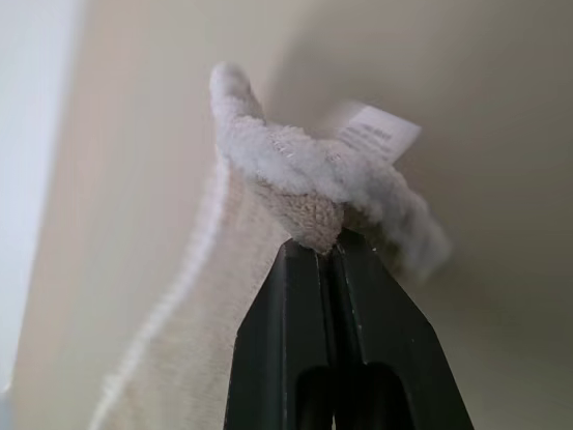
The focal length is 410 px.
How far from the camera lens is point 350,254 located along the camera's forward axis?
0.07m

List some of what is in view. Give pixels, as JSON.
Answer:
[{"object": "towel", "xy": [200, 354]}, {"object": "small white label", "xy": [376, 134]}]

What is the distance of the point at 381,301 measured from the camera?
0.219 ft

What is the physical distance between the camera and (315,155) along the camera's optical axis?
7.5 centimetres

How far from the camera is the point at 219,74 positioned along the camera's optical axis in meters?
0.10

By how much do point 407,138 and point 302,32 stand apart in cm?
7.2

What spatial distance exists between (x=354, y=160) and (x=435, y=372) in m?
0.04

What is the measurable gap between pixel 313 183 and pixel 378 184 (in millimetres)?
13

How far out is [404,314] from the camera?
6.6 cm

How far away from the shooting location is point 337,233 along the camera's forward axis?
0.07m

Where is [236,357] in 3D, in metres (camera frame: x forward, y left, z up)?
(0.062, 0.008, -0.022)

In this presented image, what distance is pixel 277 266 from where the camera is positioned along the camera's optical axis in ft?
0.24

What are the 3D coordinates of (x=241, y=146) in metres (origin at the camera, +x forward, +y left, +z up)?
(0.080, 0.009, 0.013)

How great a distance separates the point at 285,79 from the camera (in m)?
0.16
